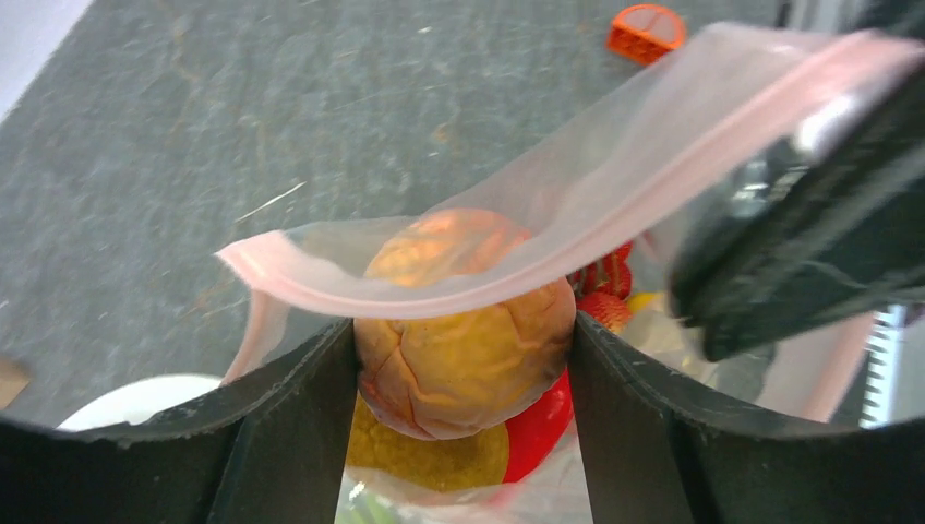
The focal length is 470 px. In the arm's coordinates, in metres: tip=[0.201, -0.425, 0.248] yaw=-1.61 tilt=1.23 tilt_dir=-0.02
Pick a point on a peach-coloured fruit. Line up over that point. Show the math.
Peach-coloured fruit: pixel (457, 370)
Where the gripper would land: (463, 322)
Gap right in the picture: about 0.001 m
Gap up in the picture: about -0.019 m
Picture right, in the arm's axes = (cos(yaw), sin(yaw)) = (cos(-1.61), sin(-1.61)) = (-0.039, -0.999)
Picture up, in the arm's axes = (-sin(yaw), cos(yaw)) = (0.999, -0.039)
Move = gap right * picture right + gap up * picture up = 0.001 * (-0.039, -0.999) + (-0.019) * (0.999, -0.039) = (-0.019, 0.000) m
Target = tip + move = (0.201, -0.425) + (-0.019, 0.000) = (0.182, -0.425) m
Length of the move = sqrt((-0.019)^2 + 0.000^2) = 0.019 m
Lined up to begin with (within 0.02 m)? 0.019 < 0.02, so yes
